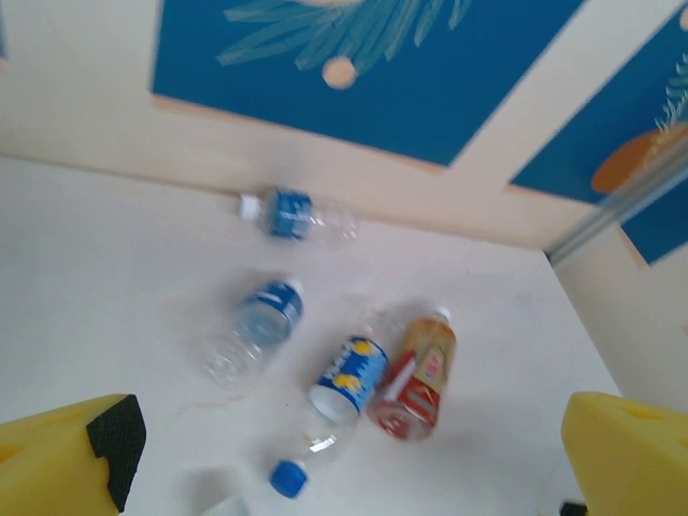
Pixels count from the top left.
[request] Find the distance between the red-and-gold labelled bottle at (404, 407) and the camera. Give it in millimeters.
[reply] Depth: 435mm.
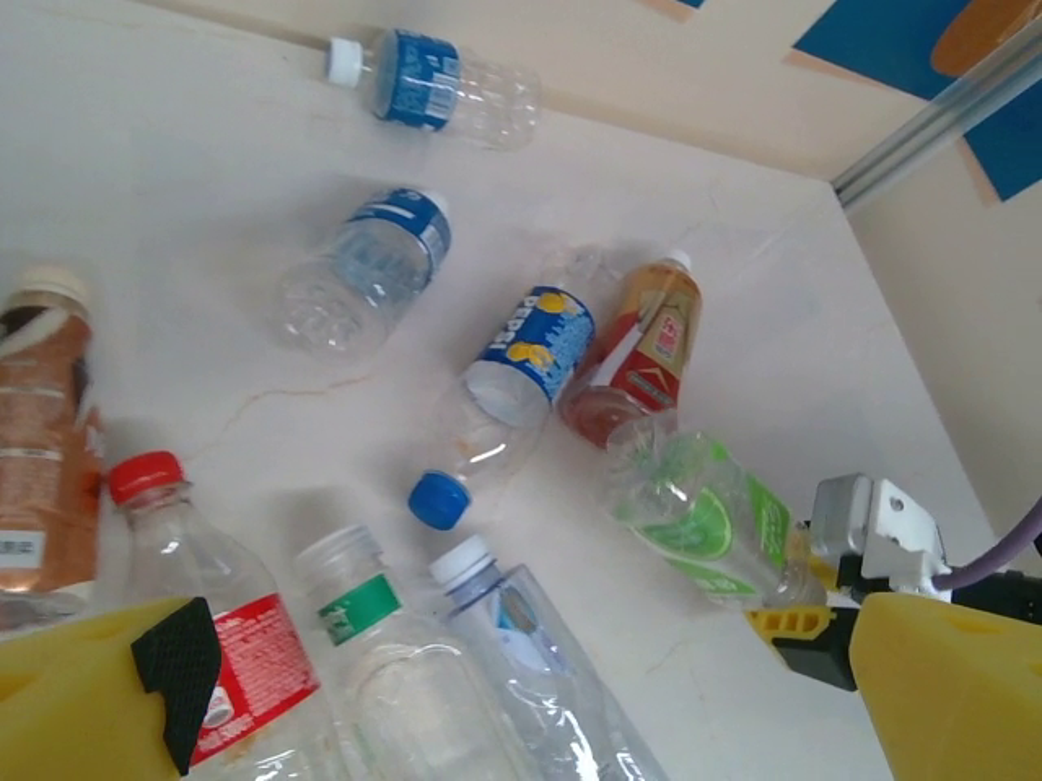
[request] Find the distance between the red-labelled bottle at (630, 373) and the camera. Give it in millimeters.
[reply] Depth: 409mm.
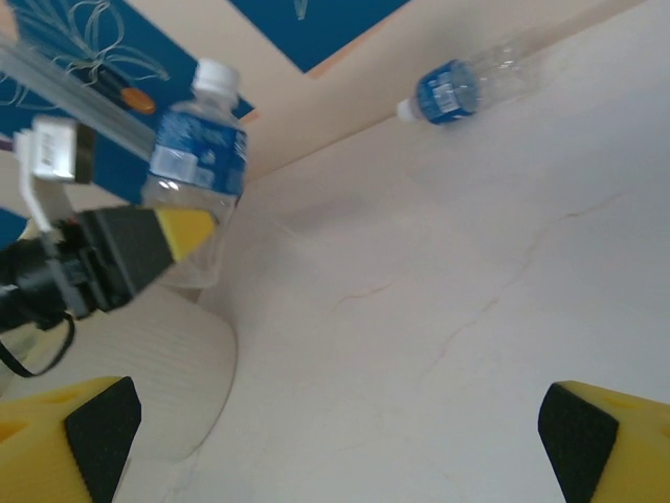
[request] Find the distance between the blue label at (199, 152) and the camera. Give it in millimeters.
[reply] Depth: 277mm.
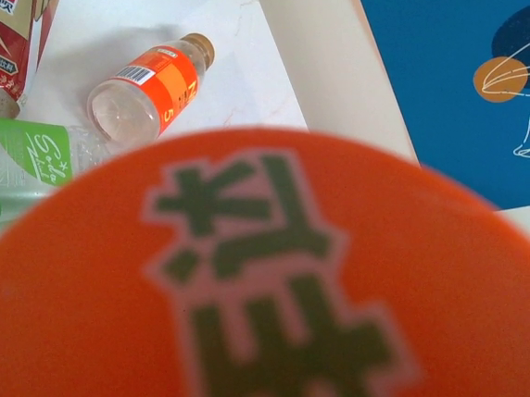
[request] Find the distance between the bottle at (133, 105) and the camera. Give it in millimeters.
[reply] Depth: 262mm.
